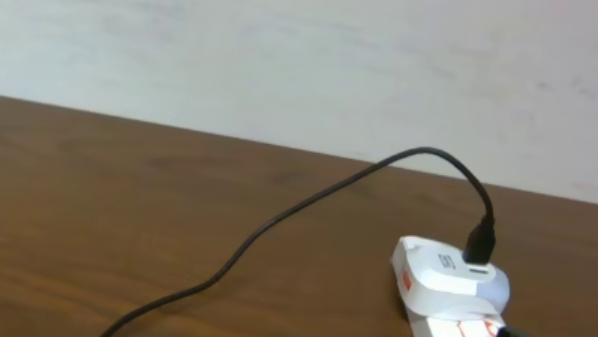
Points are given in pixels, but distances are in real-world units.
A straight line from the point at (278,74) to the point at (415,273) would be 32.4 centimeters long.
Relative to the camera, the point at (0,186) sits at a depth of 41.5 centimeters.
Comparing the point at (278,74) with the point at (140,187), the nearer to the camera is the point at (140,187).
